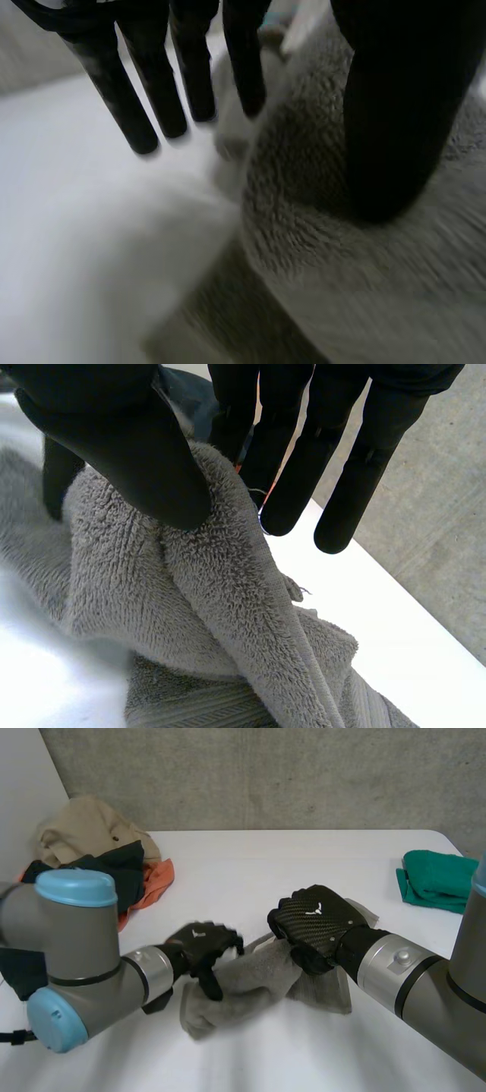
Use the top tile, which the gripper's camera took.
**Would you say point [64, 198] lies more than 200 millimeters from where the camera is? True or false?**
True.

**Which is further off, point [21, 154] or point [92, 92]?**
Point [92, 92].

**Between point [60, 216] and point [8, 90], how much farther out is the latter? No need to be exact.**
About 322 millimeters.

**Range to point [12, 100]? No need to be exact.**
About 515 millimeters.

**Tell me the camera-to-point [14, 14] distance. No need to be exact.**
About 523 millimeters.

